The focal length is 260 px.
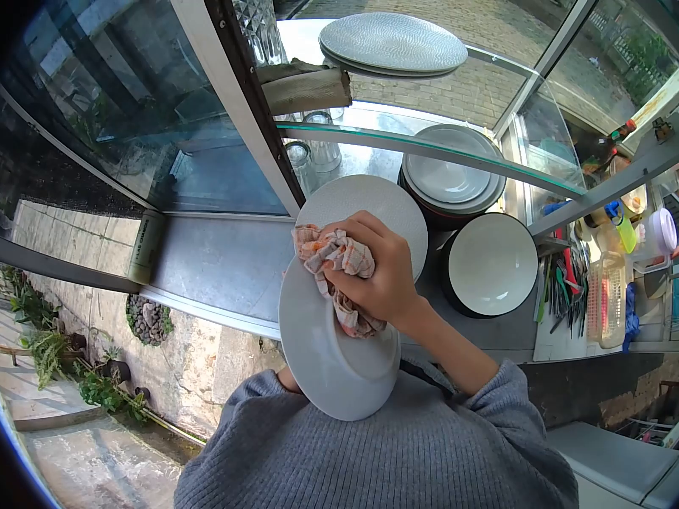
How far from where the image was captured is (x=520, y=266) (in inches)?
15.20

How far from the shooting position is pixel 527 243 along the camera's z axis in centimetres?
38.4

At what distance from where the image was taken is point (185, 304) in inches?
20.11

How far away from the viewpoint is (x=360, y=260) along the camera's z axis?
20.4cm

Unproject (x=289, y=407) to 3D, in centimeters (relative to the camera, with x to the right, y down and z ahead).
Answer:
(-6.0, 17.2, 25.6)

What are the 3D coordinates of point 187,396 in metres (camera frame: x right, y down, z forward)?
(-1.212, 1.100, 1.560)

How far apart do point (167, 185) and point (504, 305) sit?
0.81 metres

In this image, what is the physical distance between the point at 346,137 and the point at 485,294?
342mm

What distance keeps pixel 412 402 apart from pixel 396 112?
0.64 m

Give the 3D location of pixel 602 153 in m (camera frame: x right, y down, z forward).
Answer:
(0.692, -0.268, 0.383)

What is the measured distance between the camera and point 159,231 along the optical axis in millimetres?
531

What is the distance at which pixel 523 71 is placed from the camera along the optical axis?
34.8 cm

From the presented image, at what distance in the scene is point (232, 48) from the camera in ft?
0.44

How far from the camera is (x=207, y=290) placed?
514 mm

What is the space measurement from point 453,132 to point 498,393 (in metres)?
0.41

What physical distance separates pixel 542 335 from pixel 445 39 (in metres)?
0.63

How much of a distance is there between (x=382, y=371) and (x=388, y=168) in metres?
0.43

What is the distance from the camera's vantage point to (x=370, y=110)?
0.59m
